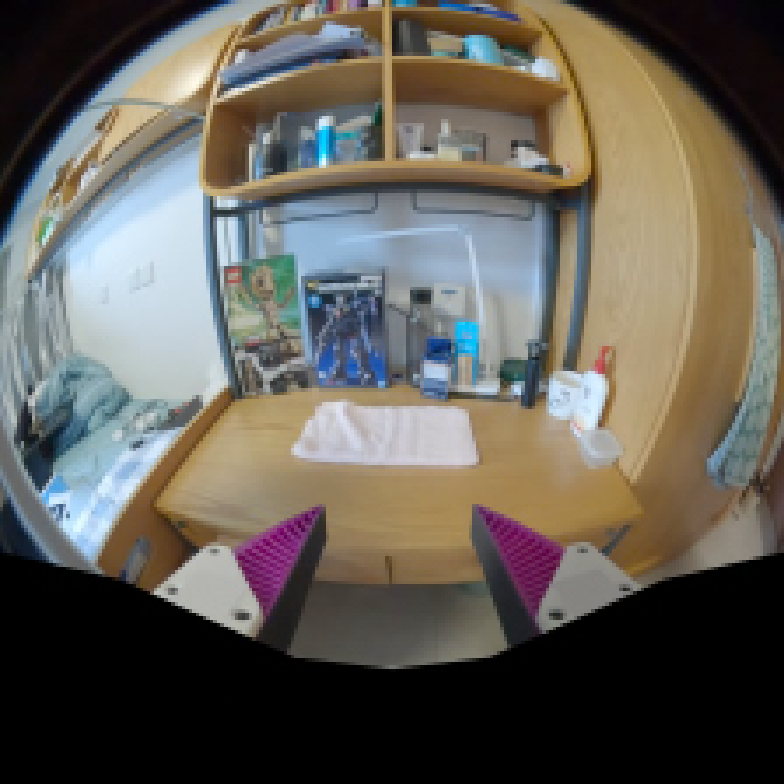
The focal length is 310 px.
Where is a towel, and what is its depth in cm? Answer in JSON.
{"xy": [386, 435], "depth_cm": 60.9}
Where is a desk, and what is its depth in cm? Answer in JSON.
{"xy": [264, 491], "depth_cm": 48.5}
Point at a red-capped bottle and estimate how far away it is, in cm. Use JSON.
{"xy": [603, 365], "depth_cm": 50.6}
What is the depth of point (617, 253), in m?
0.436
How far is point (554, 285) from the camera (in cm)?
74.8
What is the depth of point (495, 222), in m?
0.729
